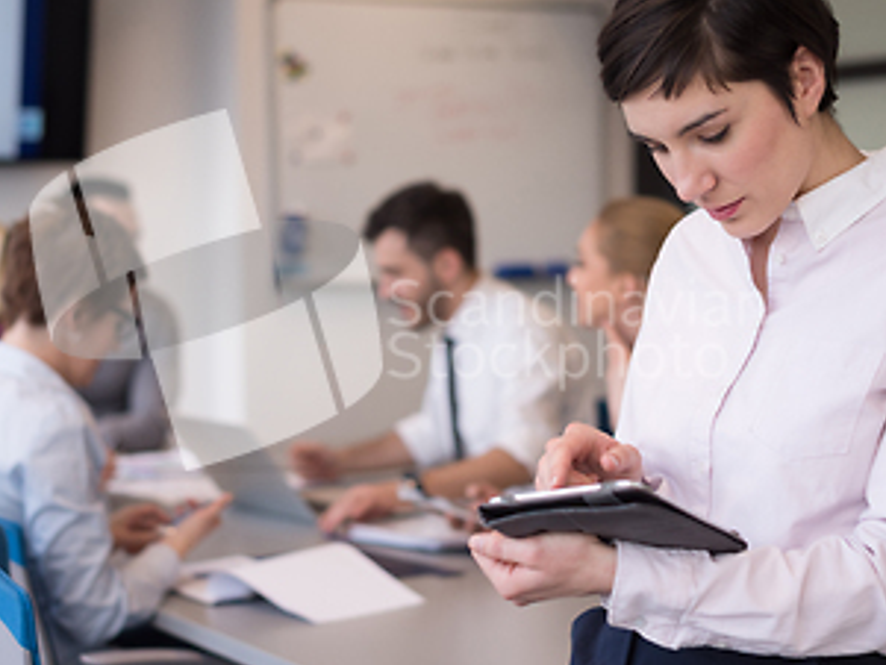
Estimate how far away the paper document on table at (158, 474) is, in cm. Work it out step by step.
Edge pixels: (108, 488), (221, 489)
Physical size ≈ 27.9 cm
Size in the image = √((221 - 108)² + (489 - 488)²) = 113 px
Focal length ≈ 1330 px
Depth = focal length × physical size / size in the image = 1330 × 27.9 / 113 = 328.4 cm
